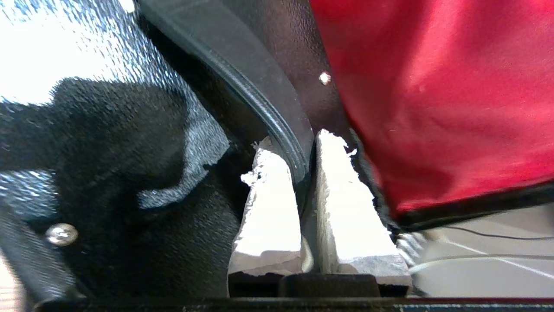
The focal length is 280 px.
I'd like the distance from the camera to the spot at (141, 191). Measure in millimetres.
117
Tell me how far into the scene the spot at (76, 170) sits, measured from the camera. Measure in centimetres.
10.0
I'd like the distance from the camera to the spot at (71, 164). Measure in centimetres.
9.9
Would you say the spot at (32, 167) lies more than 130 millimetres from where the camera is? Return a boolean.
False
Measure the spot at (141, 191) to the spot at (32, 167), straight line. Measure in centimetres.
3.6
